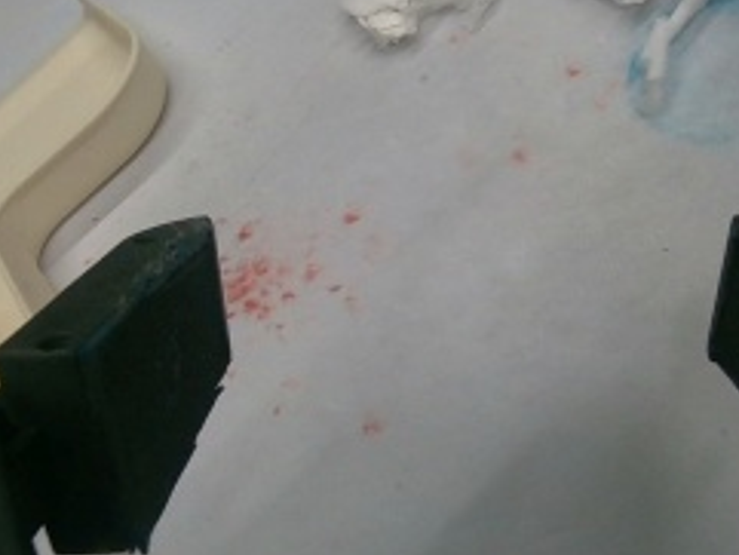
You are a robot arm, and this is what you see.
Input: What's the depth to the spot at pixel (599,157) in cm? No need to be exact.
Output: 15 cm.
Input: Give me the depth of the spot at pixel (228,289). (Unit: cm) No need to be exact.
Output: 18 cm.
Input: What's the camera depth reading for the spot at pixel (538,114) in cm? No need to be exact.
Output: 17 cm.
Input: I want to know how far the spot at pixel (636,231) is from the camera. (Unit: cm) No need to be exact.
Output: 14 cm.
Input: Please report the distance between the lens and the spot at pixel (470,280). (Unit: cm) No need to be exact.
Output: 15 cm.
